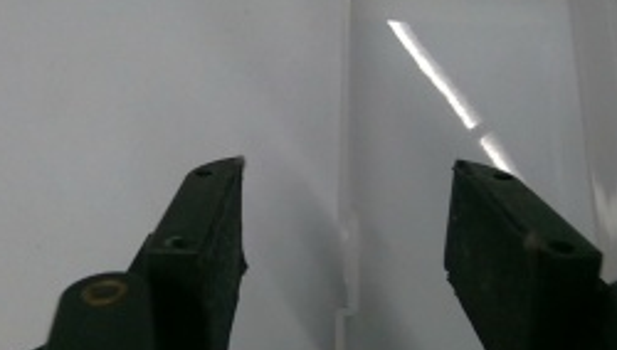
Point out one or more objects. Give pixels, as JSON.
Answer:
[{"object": "clear box", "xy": [475, 50]}]

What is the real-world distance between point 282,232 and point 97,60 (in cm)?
7.7

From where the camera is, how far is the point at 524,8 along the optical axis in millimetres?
163

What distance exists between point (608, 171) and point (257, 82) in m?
0.102

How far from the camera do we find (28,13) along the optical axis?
0.534ft

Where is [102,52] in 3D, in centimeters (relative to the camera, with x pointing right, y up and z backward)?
(-6.3, 3.7, -15.9)

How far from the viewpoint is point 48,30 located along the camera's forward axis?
16.1 cm

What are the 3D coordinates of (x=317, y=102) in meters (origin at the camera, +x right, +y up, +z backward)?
(0.002, 0.021, -0.156)

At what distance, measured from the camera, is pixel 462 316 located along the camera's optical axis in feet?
0.462

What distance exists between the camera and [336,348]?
138mm

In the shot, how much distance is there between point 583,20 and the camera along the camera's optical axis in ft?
0.533

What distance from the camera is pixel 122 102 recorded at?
0.155 m

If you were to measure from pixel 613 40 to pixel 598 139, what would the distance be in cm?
3.2

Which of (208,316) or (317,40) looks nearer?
(208,316)

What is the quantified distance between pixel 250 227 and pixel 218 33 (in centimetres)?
6.1

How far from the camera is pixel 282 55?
159 millimetres

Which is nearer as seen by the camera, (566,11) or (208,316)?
(208,316)
